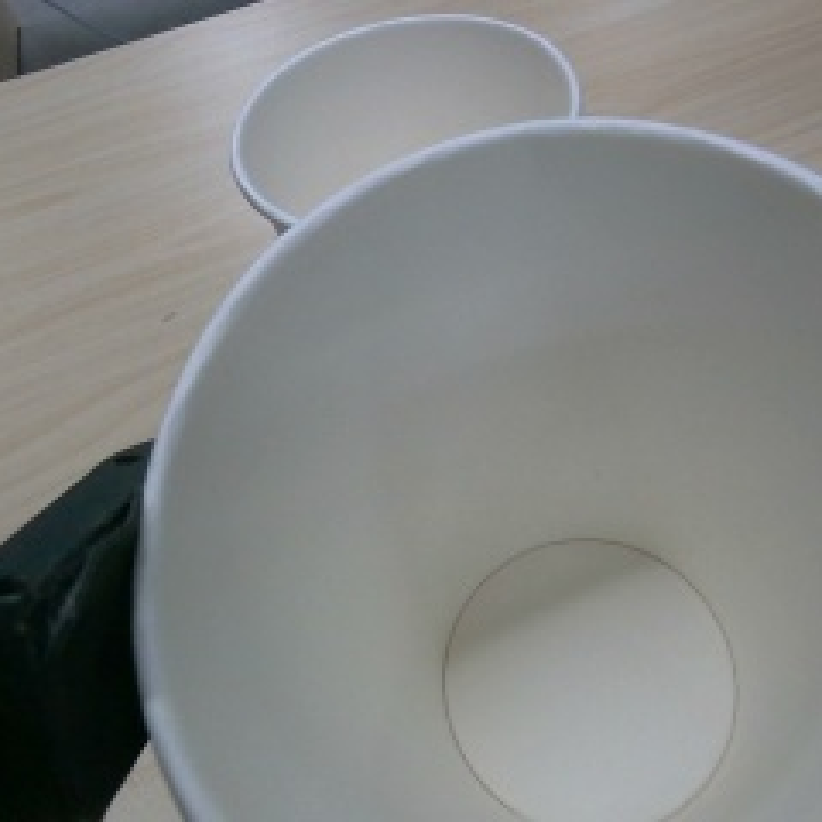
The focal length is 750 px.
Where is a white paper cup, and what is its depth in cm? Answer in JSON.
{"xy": [429, 77], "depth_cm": 18.6}
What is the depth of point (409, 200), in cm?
8.6
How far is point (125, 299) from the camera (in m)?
0.265
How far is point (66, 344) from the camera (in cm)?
25.5
